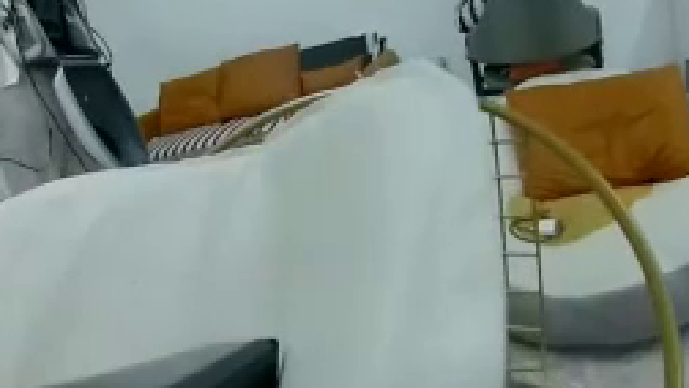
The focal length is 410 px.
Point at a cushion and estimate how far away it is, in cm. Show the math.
Location: (263, 80)
Edges: (219, 92), (300, 74)
Size in pixels = √((300 - 219)² + (92 - 74)²) = 83 px
Physical size ≈ 51.2 cm
Depth = focal length × physical size / size in pixels = 410 × 51.2 / 83 = 252.9 cm
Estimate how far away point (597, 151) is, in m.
1.02
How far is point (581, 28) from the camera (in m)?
1.19
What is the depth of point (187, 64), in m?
2.75
